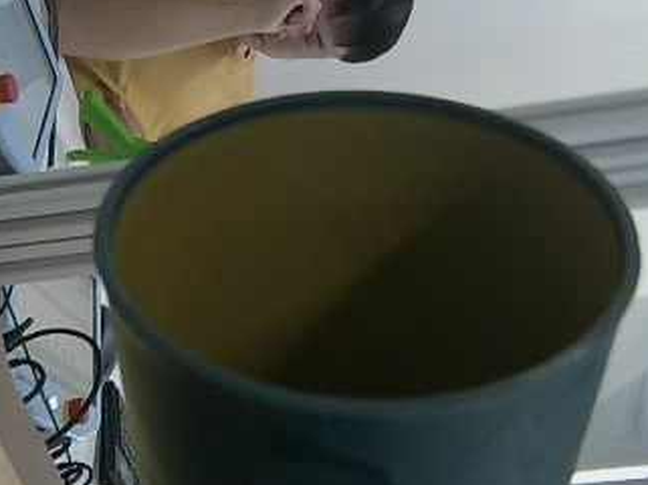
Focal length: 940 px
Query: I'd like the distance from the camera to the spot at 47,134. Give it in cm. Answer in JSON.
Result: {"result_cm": 103.2}
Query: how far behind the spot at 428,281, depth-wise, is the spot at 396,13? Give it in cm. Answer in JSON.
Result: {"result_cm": 105.7}
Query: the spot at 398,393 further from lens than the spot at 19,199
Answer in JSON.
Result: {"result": false}
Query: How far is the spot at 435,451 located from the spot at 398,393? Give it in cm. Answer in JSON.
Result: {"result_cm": 7.4}
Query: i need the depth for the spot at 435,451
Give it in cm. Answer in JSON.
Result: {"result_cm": 11.7}
